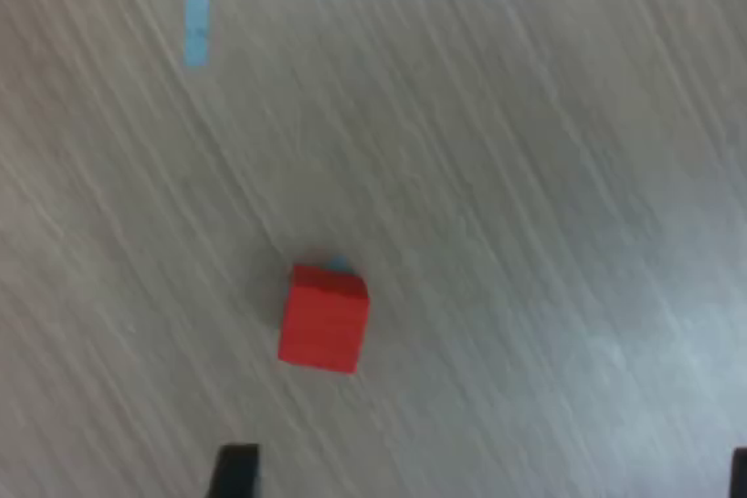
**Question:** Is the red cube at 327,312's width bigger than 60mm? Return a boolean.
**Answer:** False

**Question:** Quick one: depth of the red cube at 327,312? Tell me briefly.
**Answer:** Measured from the camera, the red cube at 327,312 is 24.4cm away.

